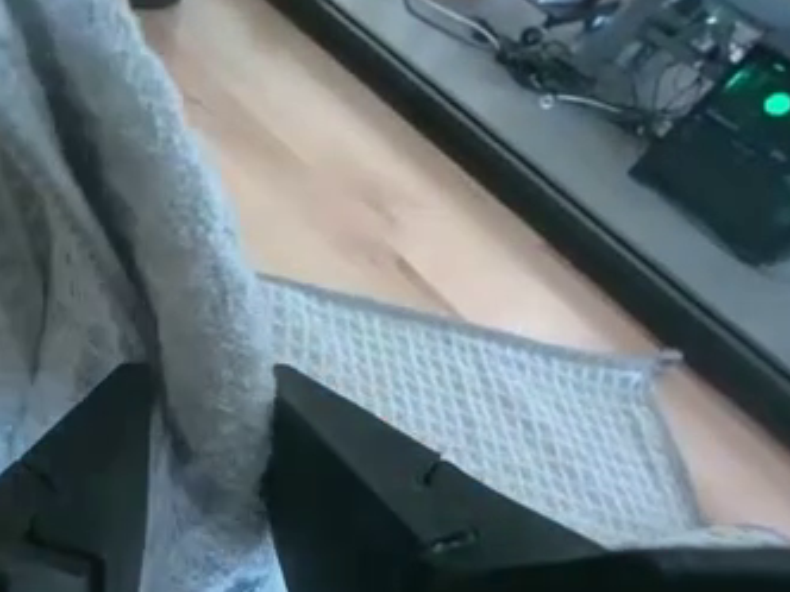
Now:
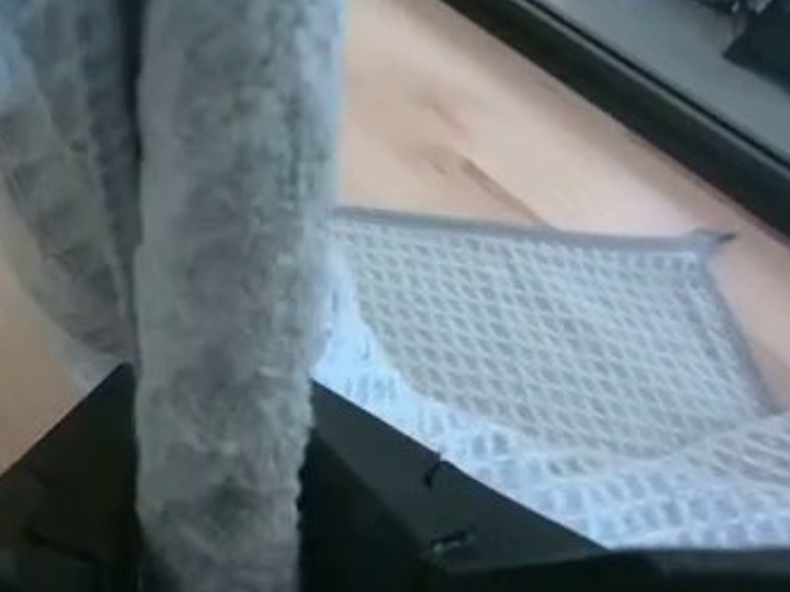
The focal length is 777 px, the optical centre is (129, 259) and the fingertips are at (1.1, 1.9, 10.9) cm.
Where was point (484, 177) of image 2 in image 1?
[415, 274]
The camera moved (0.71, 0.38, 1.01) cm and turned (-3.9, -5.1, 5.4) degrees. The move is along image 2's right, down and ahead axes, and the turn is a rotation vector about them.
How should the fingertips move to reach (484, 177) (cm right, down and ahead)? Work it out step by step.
Same point in image 1: (415, 274)
Lens distortion: small, but the point shifts too little to triangulate reliably
Depth: about 31.1 cm
Right of the camera = (x - centre x) * depth / focal length = (484 - 129) * 31.1 / 777 = 14.2 cm
Down from the camera = (y - centre y) * depth / focal length = (177 - 259) * 31.1 / 777 = -3.3 cm
Offset = (right, down, depth) - fingertips = (14.2, -3.3, 31.1) - (1.1, 1.9, 10.9) = (13.1, -5.2, 20.2) cm
Between the fingers? no
